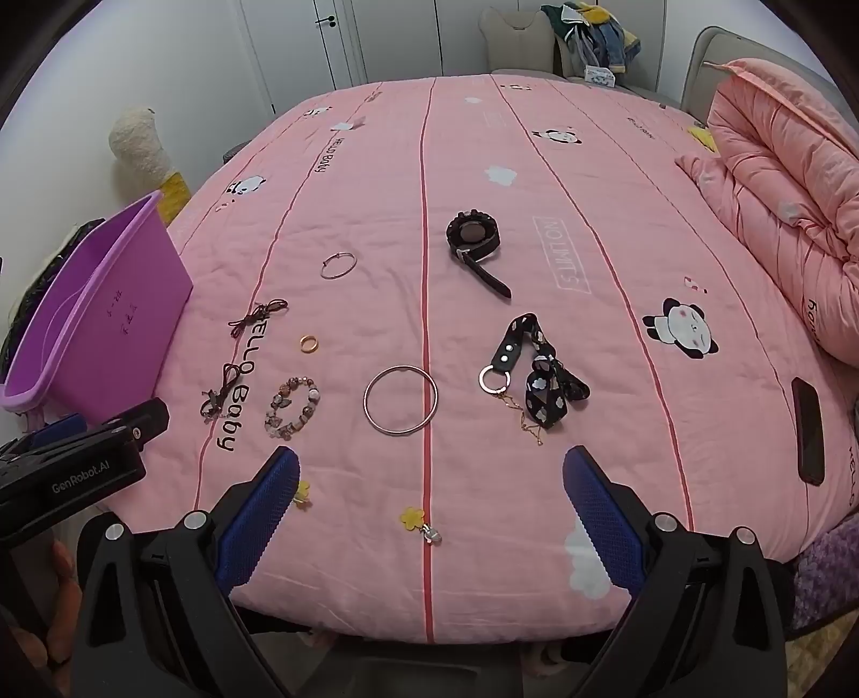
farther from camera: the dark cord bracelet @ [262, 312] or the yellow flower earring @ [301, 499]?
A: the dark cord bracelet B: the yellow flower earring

A

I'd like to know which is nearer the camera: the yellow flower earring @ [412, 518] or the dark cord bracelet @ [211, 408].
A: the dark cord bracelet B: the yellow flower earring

B

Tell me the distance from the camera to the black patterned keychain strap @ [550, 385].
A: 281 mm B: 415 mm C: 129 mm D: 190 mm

A

